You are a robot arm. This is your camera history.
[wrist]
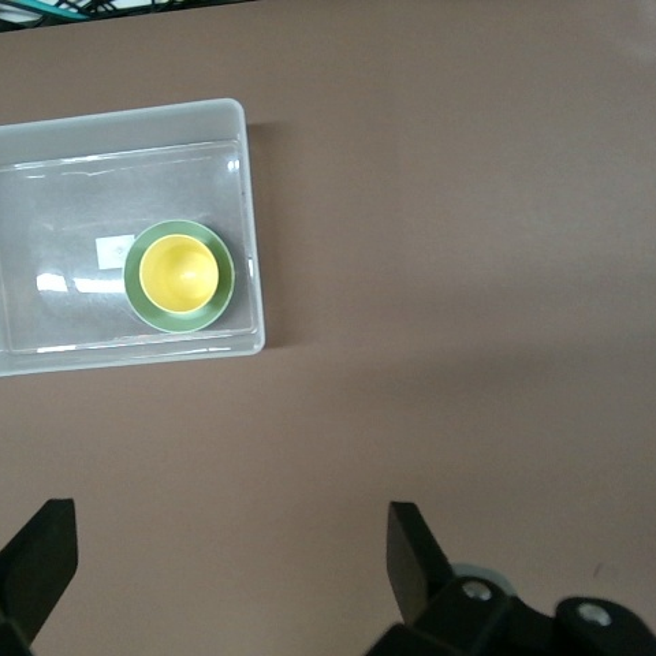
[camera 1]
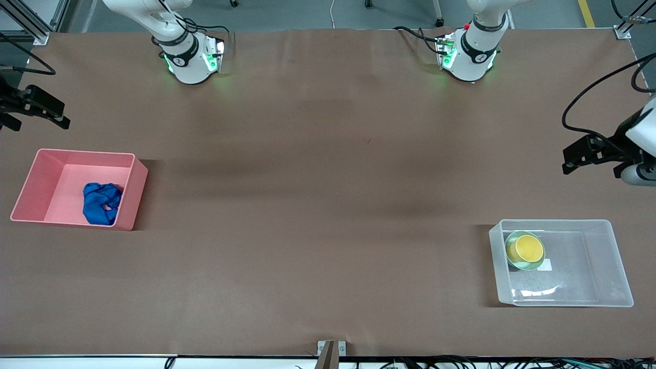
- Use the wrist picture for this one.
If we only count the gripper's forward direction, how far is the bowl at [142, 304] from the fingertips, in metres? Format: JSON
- {"answer_m": 0.422}
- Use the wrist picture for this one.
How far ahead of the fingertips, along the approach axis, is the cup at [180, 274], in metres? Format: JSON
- {"answer_m": 0.418}
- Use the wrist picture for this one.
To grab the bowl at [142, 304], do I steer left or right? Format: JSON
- {"answer": "left"}
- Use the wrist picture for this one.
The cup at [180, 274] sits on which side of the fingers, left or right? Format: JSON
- {"answer": "left"}
